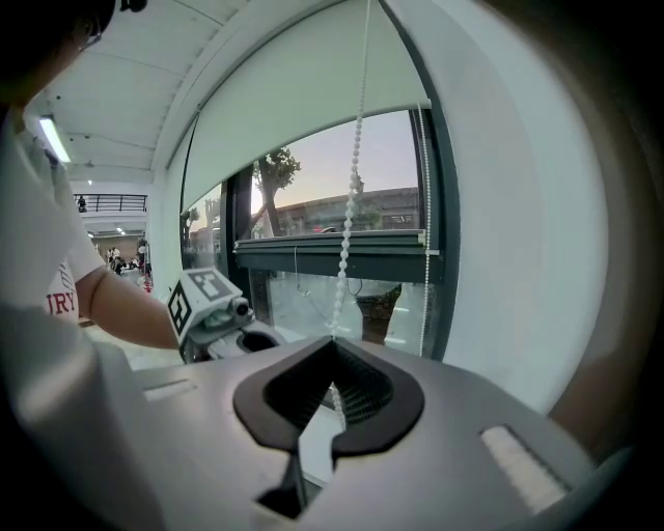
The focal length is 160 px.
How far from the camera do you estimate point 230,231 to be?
0.657 m

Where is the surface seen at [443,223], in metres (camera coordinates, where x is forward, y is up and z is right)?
(0.310, 0.088, 0.242)

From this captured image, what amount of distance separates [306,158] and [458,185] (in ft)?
1.559

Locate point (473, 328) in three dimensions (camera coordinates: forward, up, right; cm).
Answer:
(27.0, -14.8, 30.8)

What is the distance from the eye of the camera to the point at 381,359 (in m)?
0.073

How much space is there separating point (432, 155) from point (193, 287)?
523 mm

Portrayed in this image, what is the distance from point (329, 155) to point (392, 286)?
0.470 metres

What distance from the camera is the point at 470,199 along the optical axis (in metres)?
0.255

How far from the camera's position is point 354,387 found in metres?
0.080

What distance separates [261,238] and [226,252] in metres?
0.209

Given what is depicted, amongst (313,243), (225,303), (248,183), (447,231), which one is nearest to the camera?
(225,303)

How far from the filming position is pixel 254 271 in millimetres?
754

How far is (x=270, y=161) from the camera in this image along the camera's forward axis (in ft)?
1.863

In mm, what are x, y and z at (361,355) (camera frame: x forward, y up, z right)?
(80, -53, 14)

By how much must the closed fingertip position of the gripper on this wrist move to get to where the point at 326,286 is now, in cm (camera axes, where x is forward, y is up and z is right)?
(47.5, -3.9, -3.2)

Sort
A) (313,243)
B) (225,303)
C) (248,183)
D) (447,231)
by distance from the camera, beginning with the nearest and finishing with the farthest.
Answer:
(225,303) < (447,231) < (313,243) < (248,183)

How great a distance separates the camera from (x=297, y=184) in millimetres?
519

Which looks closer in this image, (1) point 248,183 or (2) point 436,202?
(2) point 436,202

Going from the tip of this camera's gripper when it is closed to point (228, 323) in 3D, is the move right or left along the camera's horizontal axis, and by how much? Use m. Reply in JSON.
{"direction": "left", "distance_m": 0.135}

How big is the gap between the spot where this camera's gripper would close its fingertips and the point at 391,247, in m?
0.315

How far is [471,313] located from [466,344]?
7.9cm

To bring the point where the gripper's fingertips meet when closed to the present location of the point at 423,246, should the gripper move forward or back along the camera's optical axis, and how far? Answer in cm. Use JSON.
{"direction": "forward", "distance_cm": 23.1}

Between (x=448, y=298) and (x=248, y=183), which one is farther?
(x=248, y=183)

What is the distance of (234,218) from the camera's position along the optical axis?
645mm

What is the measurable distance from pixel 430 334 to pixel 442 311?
0.395 ft

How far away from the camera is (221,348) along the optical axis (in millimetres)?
141
